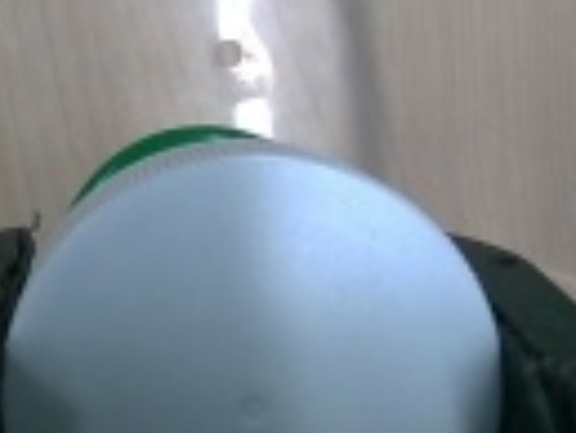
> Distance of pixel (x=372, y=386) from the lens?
3.2 inches
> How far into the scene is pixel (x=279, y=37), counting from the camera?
8.5 inches
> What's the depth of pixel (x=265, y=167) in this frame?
3.1 inches
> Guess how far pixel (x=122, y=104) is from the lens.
8.3 inches
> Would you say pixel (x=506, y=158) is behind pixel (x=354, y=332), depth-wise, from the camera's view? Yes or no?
yes
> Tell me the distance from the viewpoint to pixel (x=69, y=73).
8.1 inches
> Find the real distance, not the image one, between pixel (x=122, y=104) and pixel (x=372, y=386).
5.6 inches
